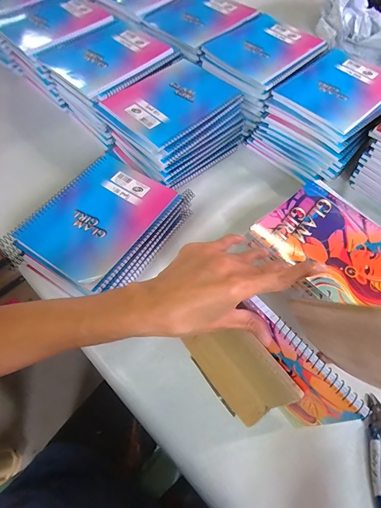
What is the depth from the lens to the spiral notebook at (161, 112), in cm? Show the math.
Edge pixels: (98, 107), (240, 93)
Physical span across the line of sight ≈ 24.1 cm
Span in the image = √((240 - 98)² + (107 - 93)²) = 143 px
Focal length ≈ 300 px
Depth = focal length · physical span / span in the image = 300 · 24.1 / 143 = 50.6 cm
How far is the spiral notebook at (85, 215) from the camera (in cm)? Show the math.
Edge pixels: (130, 167), (66, 279)
Physical span across the line of sight ≈ 19.0 cm
Span in the image = √((130 - 66)² + (279 - 167)²) = 129 px
Depth = focal length · physical span / span in the image = 300 · 19.0 / 129 = 44.2 cm
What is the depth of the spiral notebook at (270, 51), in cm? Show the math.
Edge pixels: (201, 58), (325, 47)
Physical span across the line of sight ≈ 23.5 cm
Span in the image = √((325 - 201)² + (58 - 47)²) = 124 px
Depth = focal length · physical span / span in the image = 300 · 23.5 / 124 = 56.9 cm
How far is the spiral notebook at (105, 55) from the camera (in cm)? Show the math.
Edge pixels: (36, 56), (173, 50)
Physical span across the line of sight ≈ 24.6 cm
Span in the image = √((173 - 36)² + (56 - 50)²) = 137 px
Depth = focal length · physical span / span in the image = 300 · 24.6 / 137 = 53.9 cm
